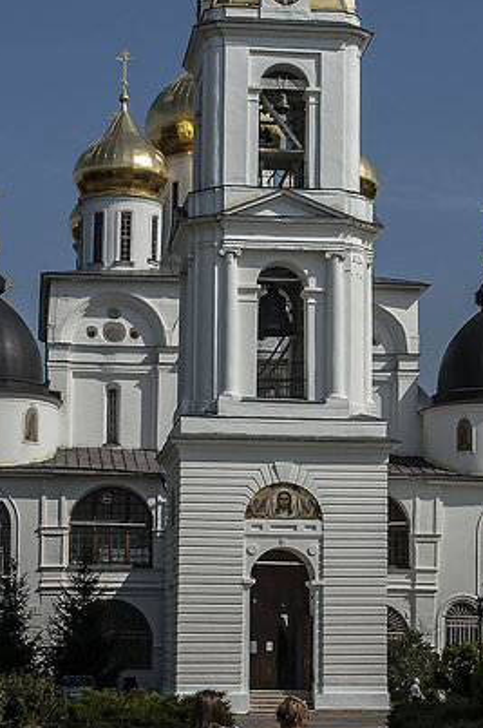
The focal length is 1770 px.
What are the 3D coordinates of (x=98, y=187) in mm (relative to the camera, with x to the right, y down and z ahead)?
(-4587, -5666, 57022)

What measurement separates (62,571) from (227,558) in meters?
11.7

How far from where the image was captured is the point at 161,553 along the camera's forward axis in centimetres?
5140

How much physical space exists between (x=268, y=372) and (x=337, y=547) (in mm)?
5451

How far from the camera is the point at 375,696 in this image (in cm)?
4050

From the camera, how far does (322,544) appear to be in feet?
135

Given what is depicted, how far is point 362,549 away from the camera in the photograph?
41157mm

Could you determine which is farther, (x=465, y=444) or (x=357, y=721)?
(x=465, y=444)

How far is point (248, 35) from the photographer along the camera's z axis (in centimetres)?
4217

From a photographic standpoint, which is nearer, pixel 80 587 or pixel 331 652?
pixel 331 652

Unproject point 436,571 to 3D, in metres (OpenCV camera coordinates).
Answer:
(5.79, 6.14, 52.58)

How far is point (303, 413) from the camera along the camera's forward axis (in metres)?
41.0

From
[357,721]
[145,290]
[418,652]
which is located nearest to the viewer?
[357,721]

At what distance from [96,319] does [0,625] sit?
11272 mm

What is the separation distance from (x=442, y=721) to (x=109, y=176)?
105ft

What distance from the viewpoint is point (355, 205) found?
42.0m

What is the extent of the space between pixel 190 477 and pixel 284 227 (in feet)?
20.3

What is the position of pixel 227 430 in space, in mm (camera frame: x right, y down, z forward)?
(-329, 1507, 40597)

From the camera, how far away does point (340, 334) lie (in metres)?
41.3

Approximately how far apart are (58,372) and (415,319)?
1180 centimetres

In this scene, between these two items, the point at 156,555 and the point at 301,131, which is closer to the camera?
the point at 301,131

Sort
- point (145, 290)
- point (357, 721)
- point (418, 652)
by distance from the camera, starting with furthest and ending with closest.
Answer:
point (145, 290)
point (418, 652)
point (357, 721)

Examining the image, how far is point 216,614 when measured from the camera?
40.4m
